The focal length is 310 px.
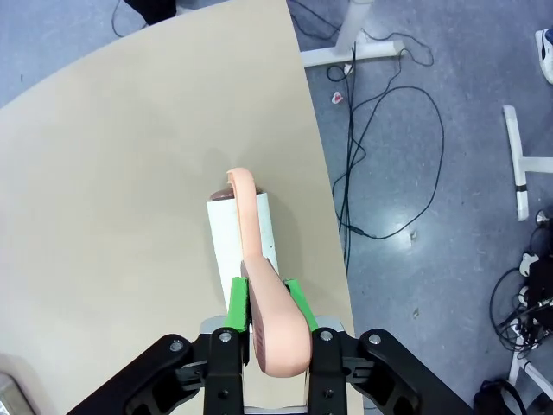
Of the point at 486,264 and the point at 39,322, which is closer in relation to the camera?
the point at 39,322

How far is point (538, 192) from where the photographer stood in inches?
43.64

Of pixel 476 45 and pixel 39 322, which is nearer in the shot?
pixel 39 322

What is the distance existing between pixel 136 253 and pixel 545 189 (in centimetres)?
164.7

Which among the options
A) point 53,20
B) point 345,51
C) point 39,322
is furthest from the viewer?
point 53,20

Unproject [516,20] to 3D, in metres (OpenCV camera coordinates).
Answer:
(1.188, -0.961, 1.007)

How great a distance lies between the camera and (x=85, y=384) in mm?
304

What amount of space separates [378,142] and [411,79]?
30.7 cm

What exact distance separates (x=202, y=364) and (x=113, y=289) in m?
0.227

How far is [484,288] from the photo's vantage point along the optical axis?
118.1 centimetres

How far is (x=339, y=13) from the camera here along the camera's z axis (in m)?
1.074

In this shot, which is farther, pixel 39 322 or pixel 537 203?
pixel 537 203

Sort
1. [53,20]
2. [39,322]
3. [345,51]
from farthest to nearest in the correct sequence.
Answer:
[53,20]
[345,51]
[39,322]

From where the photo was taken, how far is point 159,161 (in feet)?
0.850

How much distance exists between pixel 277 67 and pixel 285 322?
0.683ft

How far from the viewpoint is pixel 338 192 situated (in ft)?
3.838

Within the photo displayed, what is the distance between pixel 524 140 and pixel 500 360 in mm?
1114

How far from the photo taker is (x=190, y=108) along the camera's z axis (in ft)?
0.824

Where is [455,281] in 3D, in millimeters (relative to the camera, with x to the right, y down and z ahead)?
(769, 295, 1185)

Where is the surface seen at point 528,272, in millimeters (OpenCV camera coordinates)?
(1133, 270, 1077)

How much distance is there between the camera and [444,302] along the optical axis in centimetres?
119.9

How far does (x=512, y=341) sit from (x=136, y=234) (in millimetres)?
1707

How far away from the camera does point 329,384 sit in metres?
0.083
